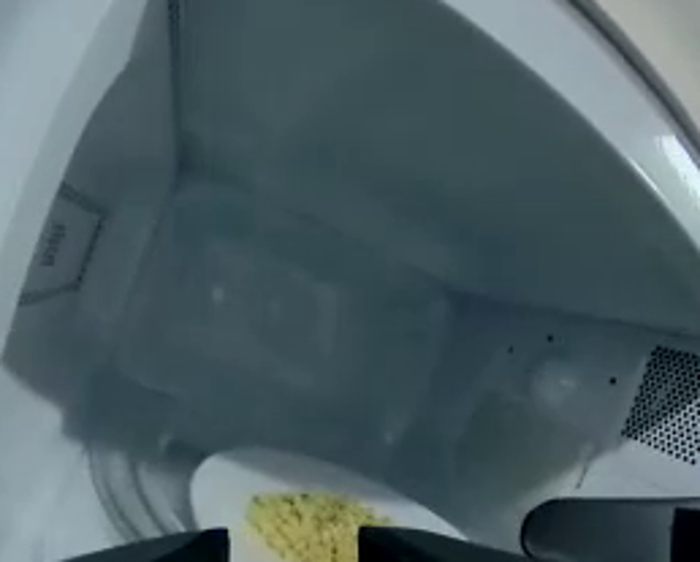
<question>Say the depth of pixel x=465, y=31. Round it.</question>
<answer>Its depth is about 8 cm.</answer>
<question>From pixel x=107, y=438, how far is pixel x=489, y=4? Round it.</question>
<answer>Roughly 23 cm in a straight line.</answer>
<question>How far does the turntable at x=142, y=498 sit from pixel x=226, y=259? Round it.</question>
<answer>About 21 cm, straight-line.</answer>
